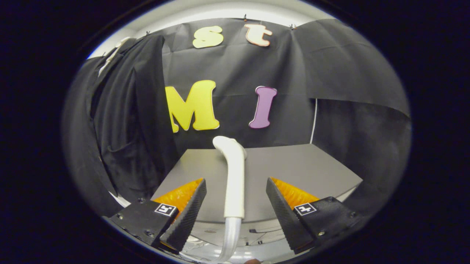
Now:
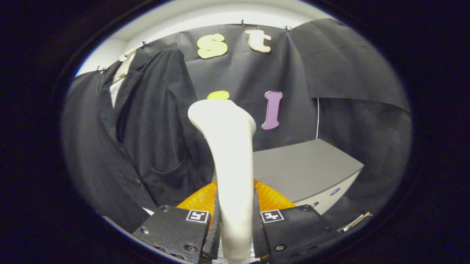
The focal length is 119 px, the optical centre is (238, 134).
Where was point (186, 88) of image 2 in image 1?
[153, 69]
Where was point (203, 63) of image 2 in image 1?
[195, 53]
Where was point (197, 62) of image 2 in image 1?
[190, 51]
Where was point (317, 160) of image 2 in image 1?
[303, 168]
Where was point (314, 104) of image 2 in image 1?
[312, 105]
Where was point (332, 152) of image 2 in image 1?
[326, 160]
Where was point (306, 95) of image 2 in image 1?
[303, 95]
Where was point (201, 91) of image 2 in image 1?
[188, 79]
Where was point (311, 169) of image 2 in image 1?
[292, 179]
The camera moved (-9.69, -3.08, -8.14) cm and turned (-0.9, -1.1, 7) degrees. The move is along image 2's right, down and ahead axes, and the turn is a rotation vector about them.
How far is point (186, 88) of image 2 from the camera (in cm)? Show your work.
Same point in image 1: (153, 69)
Lens distortion: too large to triangulate
Estimated depth ≈ 26.3 cm
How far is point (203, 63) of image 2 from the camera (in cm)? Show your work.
Same point in image 1: (195, 53)
Lens distortion: too large to triangulate
Estimated depth ≈ 60.3 cm
